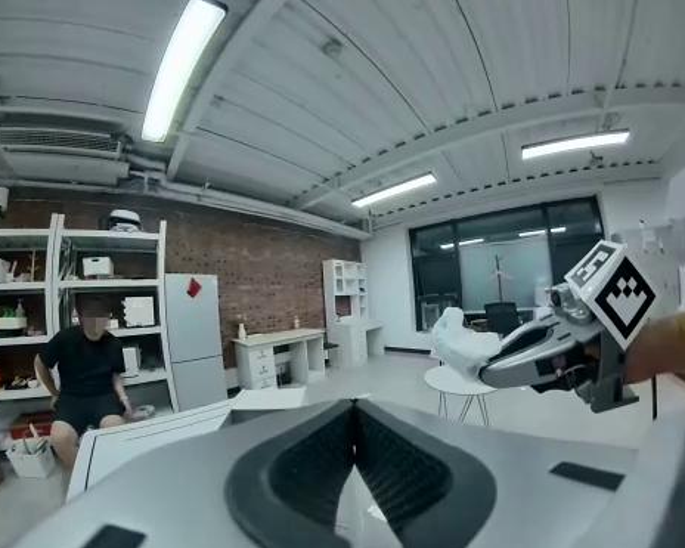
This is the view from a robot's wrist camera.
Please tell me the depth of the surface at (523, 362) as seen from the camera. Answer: around 17.4 cm
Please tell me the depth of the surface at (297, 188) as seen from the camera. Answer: around 330.4 cm
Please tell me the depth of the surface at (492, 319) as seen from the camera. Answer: around 281.2 cm
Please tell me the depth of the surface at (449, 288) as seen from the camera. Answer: around 405.7 cm
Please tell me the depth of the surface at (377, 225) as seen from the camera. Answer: around 474.0 cm
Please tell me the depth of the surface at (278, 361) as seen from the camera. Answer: around 312.6 cm
